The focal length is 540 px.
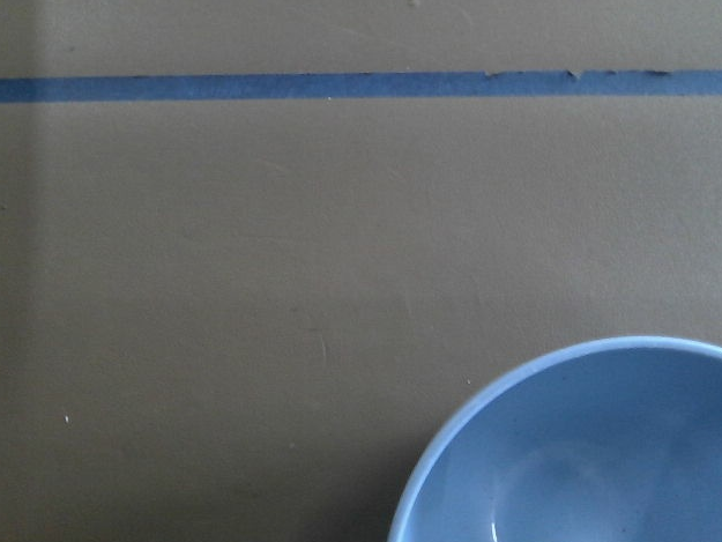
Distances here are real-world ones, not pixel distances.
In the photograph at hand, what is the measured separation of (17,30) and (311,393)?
182mm

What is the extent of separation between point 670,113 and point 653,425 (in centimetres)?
11.4

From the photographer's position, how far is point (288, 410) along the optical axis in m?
0.195

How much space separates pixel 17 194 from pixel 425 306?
16.1 cm

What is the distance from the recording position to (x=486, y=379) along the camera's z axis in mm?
194

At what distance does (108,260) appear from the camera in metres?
0.202

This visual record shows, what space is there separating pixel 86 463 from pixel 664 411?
0.202 meters

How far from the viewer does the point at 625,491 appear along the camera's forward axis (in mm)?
179

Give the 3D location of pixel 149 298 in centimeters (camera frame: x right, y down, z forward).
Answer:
(-7.9, 1.0, 20.0)

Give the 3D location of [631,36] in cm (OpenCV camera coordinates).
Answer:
(10.2, -8.8, 20.3)

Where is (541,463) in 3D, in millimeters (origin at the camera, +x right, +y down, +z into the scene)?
(60, 65, 180)

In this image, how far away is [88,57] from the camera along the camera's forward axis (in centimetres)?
20.9

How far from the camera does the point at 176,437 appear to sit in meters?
0.196

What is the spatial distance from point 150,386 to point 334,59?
0.141m

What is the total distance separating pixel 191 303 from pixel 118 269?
3.1 cm

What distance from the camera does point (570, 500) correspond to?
0.590ft

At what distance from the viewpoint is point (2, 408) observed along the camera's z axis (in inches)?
7.80

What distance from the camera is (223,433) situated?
0.195 m
